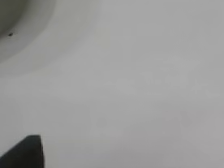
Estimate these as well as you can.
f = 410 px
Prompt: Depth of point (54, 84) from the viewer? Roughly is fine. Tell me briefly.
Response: 433 millimeters, roughly.

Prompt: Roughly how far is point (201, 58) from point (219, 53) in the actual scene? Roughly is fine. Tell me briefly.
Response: roughly 21 millimeters

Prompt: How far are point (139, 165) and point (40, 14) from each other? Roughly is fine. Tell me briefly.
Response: Around 227 millimeters.

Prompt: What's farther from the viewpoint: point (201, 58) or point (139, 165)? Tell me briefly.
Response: Farther: point (201, 58)

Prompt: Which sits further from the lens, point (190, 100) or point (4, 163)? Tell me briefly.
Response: I think point (190, 100).

